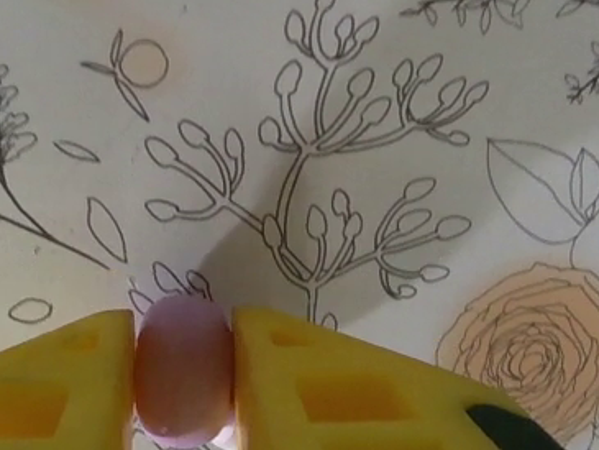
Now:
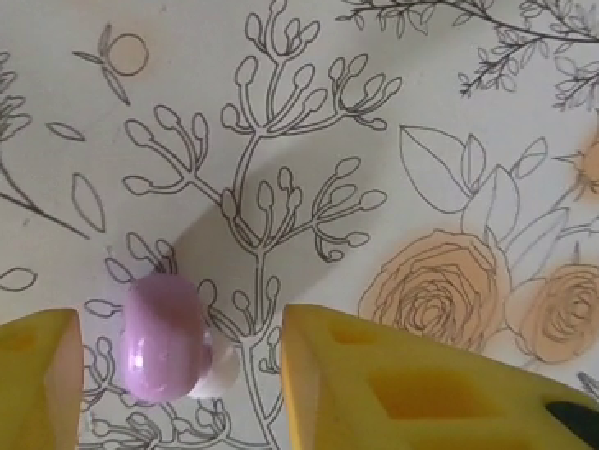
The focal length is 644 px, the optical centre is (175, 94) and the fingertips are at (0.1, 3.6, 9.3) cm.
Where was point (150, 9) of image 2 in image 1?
[168, 10]
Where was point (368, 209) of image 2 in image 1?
[447, 238]
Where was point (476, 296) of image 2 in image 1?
[592, 342]
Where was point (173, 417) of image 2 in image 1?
out of view
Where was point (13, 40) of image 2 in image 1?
[12, 51]
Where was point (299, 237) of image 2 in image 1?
[360, 269]
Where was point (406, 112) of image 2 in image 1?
[494, 123]
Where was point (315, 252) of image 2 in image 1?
[381, 287]
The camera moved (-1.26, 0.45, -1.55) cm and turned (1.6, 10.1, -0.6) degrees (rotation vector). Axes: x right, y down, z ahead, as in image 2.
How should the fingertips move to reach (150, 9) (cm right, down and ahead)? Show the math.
In image 1: (168, 10)
Lens distortion: small
Corrected for the turn = (168, 10) rotated by (-1.6, -10.1, 0.6) degrees = (54, 26)
Parallax in x = 54 − 150 = -96 px
Pixels from centre = 54 − 175 = -121 px
Depth = (focal length × move right − pixels from centre × move ahead) / parallax = (644 × (-1.26) − (-121) × (-1.55)) / (-96) = (-811.44 − 187.55) / (-96) = -998.99 / (-96) = 10.4 cm
Right of the camera = (x − centre x) × depth / focal length = (150 − 175) × 10.4 / 644 = -0.4 cm
Down from the camera = (y − centre y) × depth / focal length = (9 − 94) × 10.4 / 644 = -1.4 cm
Offset = (right, down, depth) − fingertips = (-0.4, -1.4, 10.4) − (0.1, 3.6, 9.3) = (-0.5, -5.0, 1.1) cm
Between the fingers? no
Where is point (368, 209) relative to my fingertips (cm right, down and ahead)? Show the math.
In image 1: (447, 238)
Lens distortion: small
Corrected for the turn = (447, 238) rotated by (-1.6, -10.1, 0.6) degrees = (321, 251)
Parallax in x = 321 − 368 = -47 px
Pixels from centre = 321 − 175 = 146 px
Depth = (focal length × move right − pixels from centre × move ahead) / parallax = (644 × (-1.26) − 146 × (-1.55)) / (-47) = (-811.44 − (-226.3)) / (-47) = -585.14 / (-47) = 12.4 cm
Right of the camera = (x − centre x) × depth / focal length = (368 − 175) × 12.4 / 644 = 3.7 cm
Down from the camera = (y − centre y) × depth / focal length = (209 − 94) × 12.4 / 644 = 2.2 cm
Offset = (right, down, depth) − fingertips = (3.7, 2.2, 12.4) − (0.1, 3.6, 9.3) = (3.6, -1.4, 3.1) cm
Between the fingers? no
